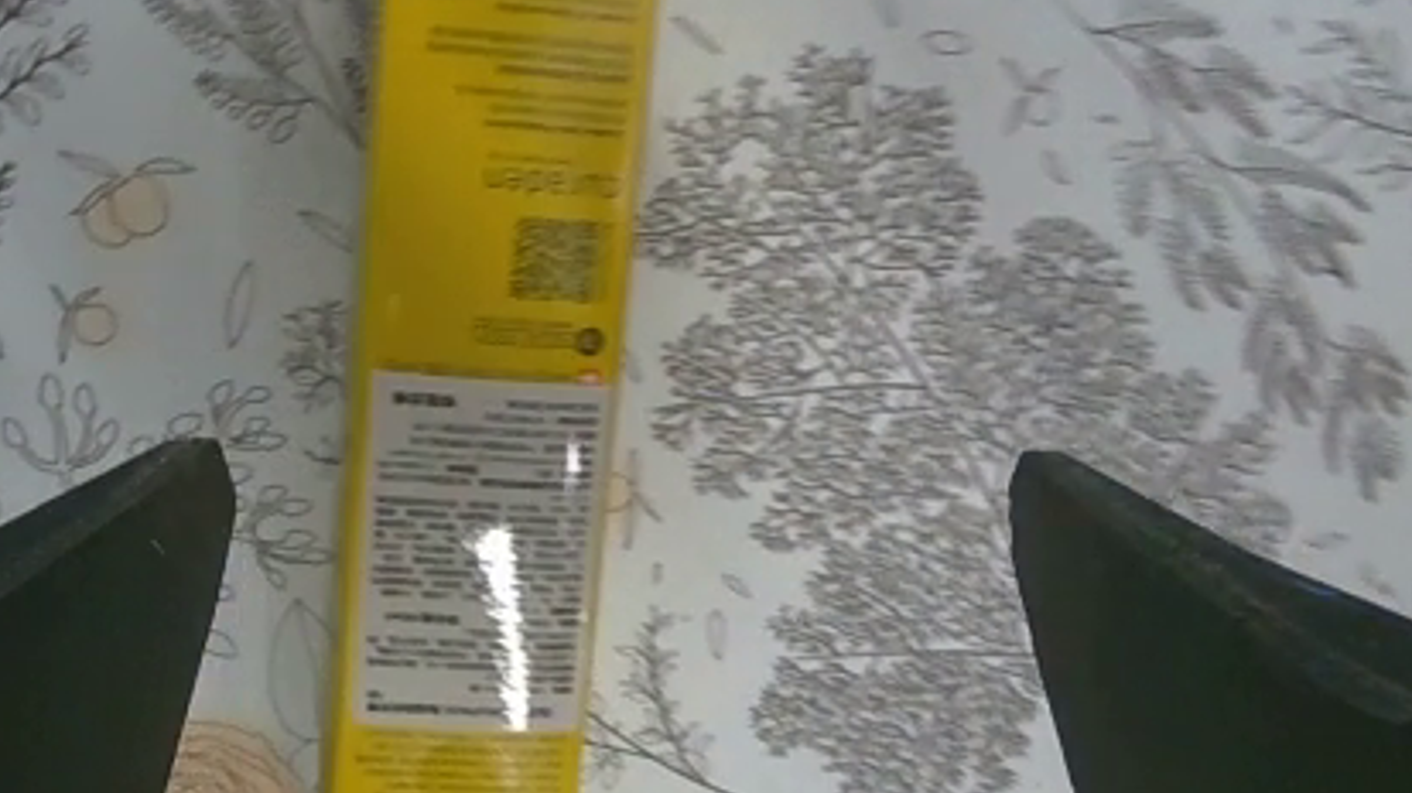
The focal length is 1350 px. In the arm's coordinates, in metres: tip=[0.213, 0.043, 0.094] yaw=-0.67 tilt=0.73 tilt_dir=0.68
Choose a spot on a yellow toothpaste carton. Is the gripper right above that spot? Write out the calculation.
Yellow toothpaste carton: at (521, 15)
Where the gripper would land: (562, 399)
Error right in the image ≈ -0.005 m
Error up in the image ≈ 0.052 m
Image right, in the arm's axes = (cos(yaw), sin(yaw)) = (cos(-0.67), sin(-0.67)) = (0.784, -0.621)
Image up, in the arm's axes = (-sin(yaw), cos(yaw)) = (0.621, 0.784)
Move = error right × image right + error up × image up = -0.005 × (0.784, -0.621) + 0.052 × (0.621, 0.784) = (0.028, 0.044) m
New position = tip + move = (0.213, 0.043) + (0.028, 0.044) = (0.241, 0.087) m
Distance to move = √(0.028² + 0.044²) = 0.052 m
Lined up (within 0.02 m)? 0.052 ≥ 0.02, so no
